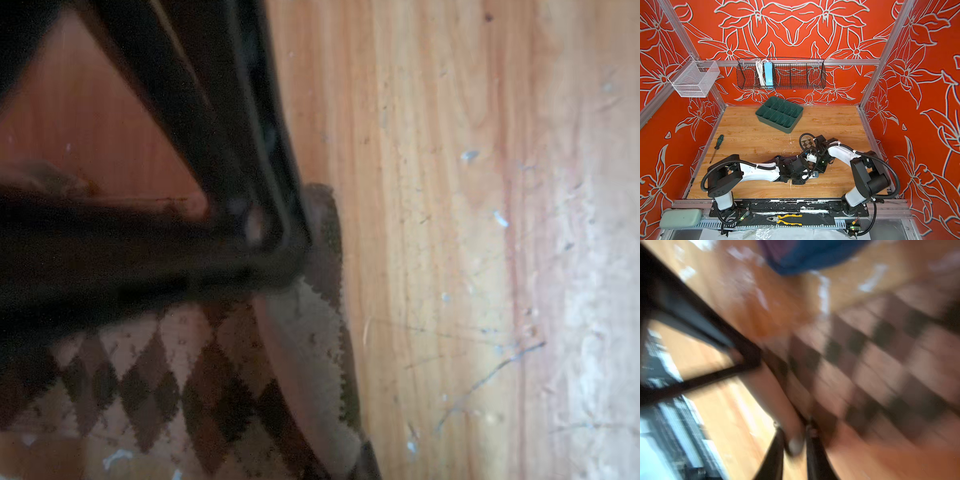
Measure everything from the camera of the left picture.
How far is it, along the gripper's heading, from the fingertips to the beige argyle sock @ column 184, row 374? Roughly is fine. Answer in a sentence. Ignoring sideways offset, the beige argyle sock @ column 184, row 374 is ahead of the fingertips along the tool axis by 1 inch.
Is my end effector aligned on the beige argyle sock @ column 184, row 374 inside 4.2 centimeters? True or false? False
